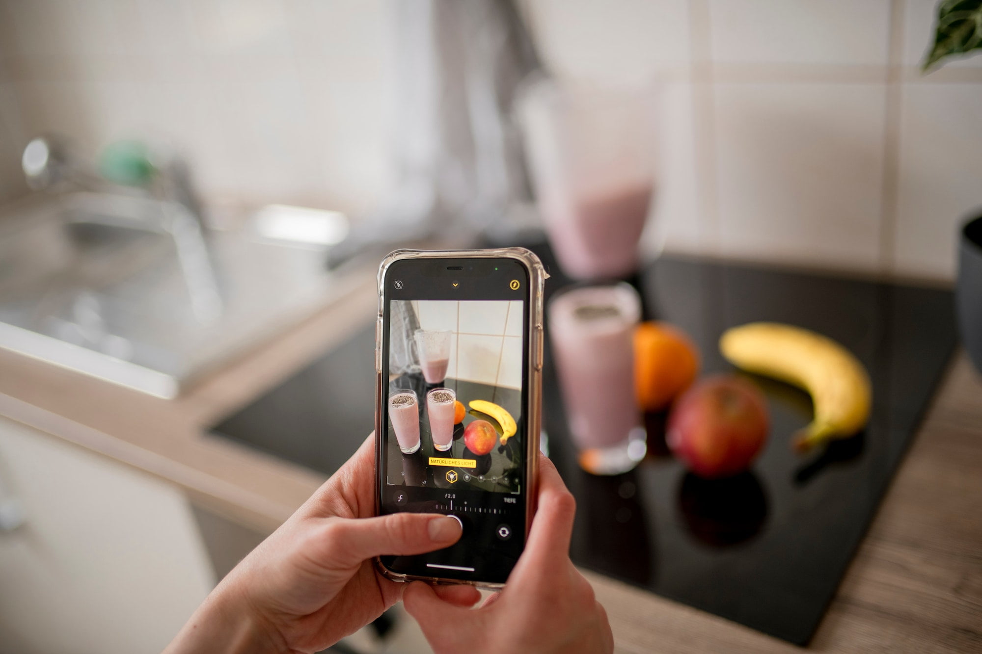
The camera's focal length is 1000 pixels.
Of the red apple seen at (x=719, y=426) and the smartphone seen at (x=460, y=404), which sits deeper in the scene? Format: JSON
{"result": "red apple"}
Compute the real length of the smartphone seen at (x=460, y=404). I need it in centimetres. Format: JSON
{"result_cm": 16.0}
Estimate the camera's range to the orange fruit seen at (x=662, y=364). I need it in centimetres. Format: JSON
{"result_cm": 75.9}
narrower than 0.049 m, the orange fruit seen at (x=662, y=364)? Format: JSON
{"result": false}
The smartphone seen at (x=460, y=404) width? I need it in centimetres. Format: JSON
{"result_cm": 7.8}
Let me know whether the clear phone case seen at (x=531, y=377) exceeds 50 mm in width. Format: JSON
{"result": true}
